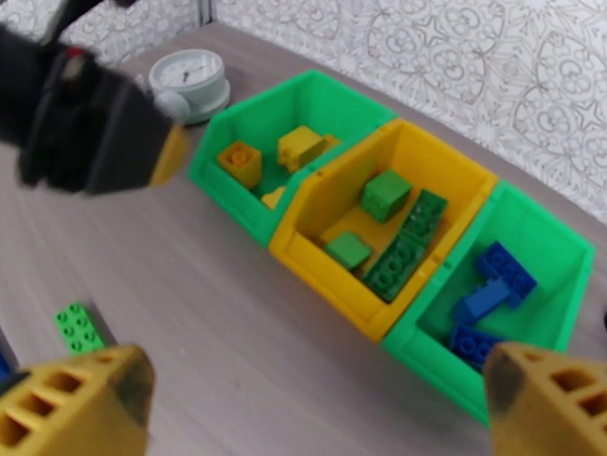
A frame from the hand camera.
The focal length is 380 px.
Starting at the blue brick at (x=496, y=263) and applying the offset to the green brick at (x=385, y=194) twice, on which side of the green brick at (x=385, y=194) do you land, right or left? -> Left.
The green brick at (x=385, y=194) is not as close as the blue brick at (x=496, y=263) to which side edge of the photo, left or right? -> Right.
